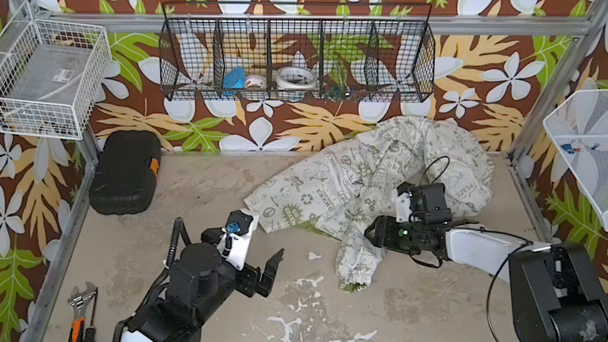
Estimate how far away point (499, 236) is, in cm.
65.2
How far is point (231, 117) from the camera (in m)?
1.188
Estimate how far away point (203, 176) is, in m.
1.191
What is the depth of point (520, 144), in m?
1.230
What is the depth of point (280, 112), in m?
1.164
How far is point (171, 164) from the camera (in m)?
1.228
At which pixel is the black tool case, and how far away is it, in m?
(127, 167), 1.144 m
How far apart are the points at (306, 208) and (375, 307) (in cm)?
28.2
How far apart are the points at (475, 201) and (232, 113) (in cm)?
65.0
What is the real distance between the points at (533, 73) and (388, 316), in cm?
68.5
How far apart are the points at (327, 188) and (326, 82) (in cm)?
26.7
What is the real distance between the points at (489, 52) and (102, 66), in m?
0.866
